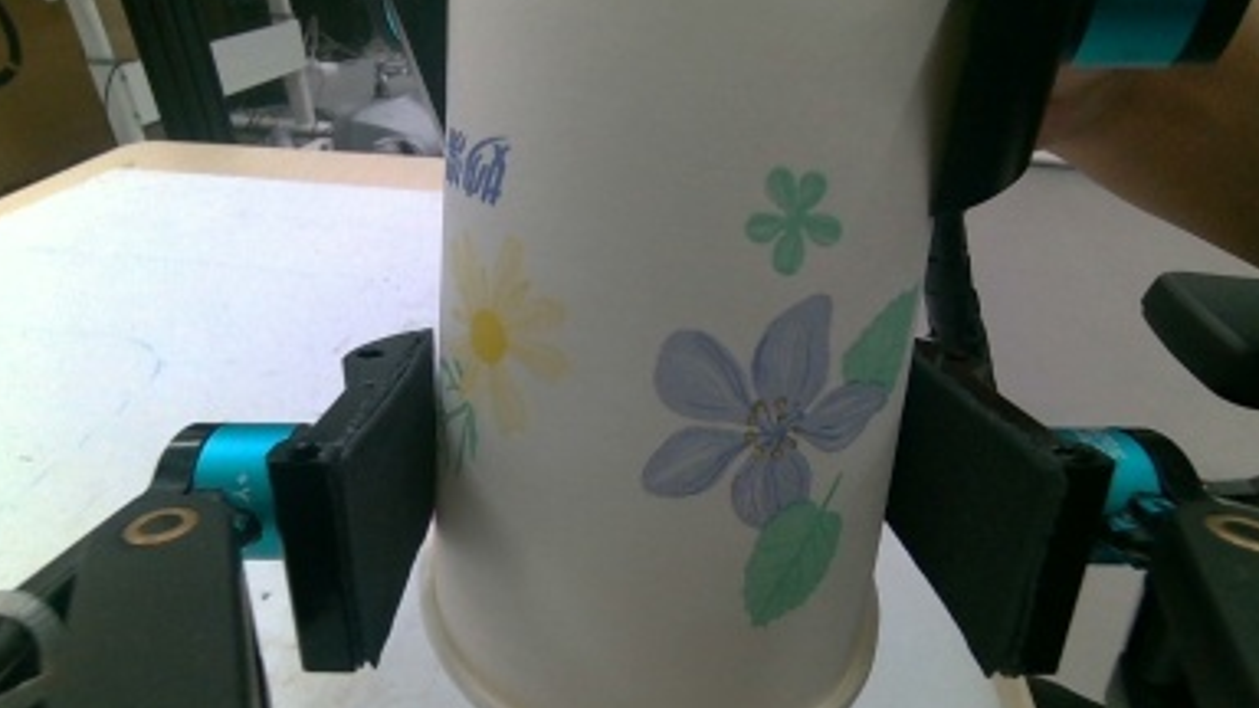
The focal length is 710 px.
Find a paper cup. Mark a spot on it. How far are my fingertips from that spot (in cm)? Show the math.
Where the fingertips would meet: pixel (651, 419), depth ≈ 11.4 cm
Paper cup: pixel (690, 227), depth ≈ 6.2 cm
Forward = object depth − fingertip depth = 6.2 − 11.4 = -5.2 cm
Right of the fingertips ≈ -0.1 cm
Down from the fingertips ≈ -2.0 cm
Straight-line distance = √(forward² + right² + down²) = √((-5.2)² + (-0.1)² + (-2.0)²) = 5.6 cm
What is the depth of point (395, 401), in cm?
8.2
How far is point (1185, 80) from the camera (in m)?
0.195
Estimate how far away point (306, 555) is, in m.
0.072
